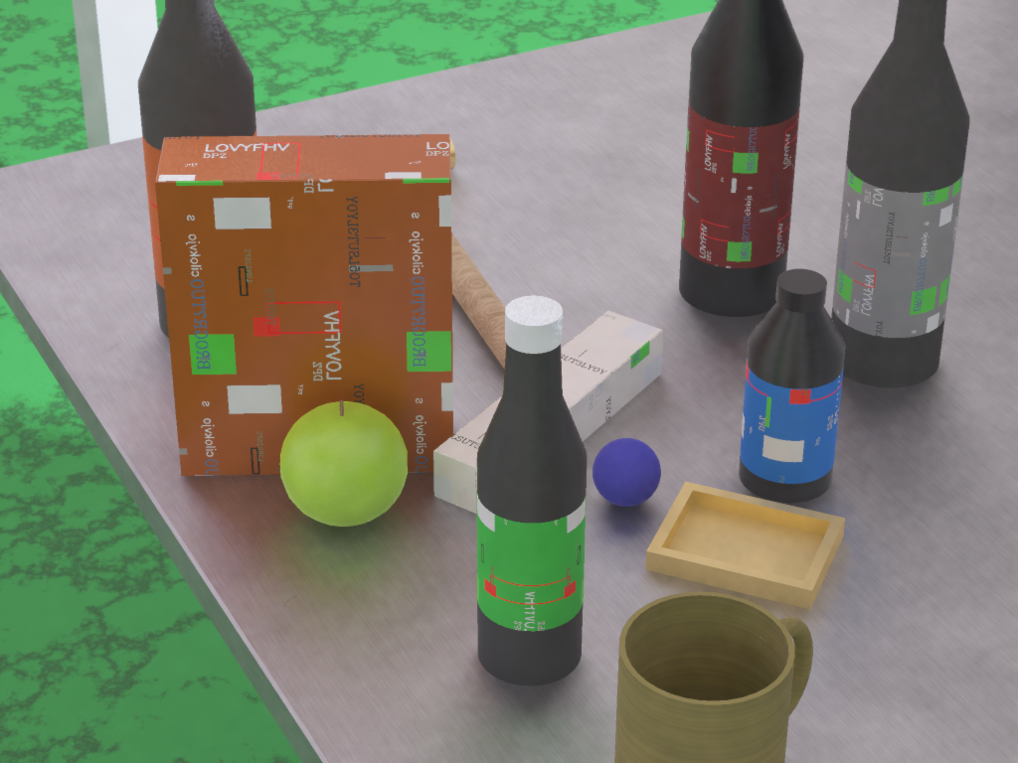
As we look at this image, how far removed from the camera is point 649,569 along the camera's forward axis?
1414mm

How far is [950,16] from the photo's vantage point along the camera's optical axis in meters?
2.077

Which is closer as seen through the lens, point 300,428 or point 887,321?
point 300,428

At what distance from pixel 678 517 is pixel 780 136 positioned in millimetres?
300

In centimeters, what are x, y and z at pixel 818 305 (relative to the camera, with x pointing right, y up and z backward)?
(18.6, 4.6, -141.3)

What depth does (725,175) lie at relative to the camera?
1.596 metres

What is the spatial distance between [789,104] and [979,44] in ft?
1.686

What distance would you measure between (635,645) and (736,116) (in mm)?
478

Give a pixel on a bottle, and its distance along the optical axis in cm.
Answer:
(792, 393), 142.7 cm

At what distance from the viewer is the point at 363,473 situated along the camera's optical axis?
1407 mm

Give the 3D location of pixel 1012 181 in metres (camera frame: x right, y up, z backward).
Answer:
(0.391, 0.156, -1.824)

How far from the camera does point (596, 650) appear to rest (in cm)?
135.2

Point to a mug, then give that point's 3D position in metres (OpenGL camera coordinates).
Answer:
[712, 668], at (0.108, -0.153, -1.252)

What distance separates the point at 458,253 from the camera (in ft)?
5.503

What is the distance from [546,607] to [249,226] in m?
0.295

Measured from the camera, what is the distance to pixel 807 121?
1907 mm

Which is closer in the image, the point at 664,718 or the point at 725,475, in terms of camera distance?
the point at 664,718

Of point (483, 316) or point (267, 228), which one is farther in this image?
point (483, 316)

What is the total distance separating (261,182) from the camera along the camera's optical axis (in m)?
1.377
